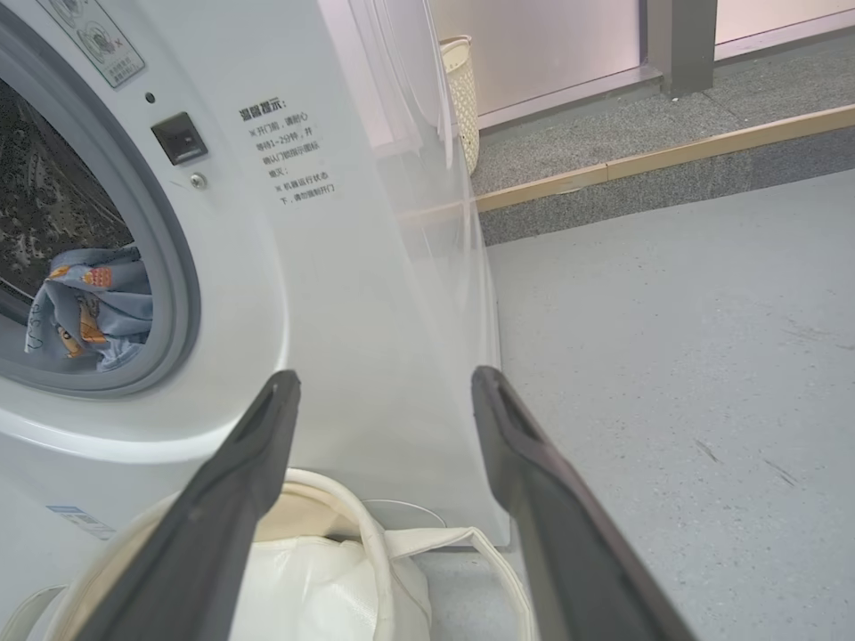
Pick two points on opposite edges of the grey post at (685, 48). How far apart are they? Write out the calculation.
Actual span ≈ 12.7 cm
Opposite edges: (647, 48), (713, 48)
Span in the image = 713 - 647 = 66 px
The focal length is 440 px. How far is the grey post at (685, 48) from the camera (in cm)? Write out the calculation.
Distance from the camera = focal length * actual span / span in the image = 440 * 12.7 / 66 = 84.7 cm
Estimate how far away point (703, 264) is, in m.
0.704
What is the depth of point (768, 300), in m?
0.617
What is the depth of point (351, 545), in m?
0.432
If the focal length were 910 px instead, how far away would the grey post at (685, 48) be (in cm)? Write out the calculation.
Distance from the camera = focal length * actual span / span in the image = 910 * 12.7 / 66 = 175.1 cm
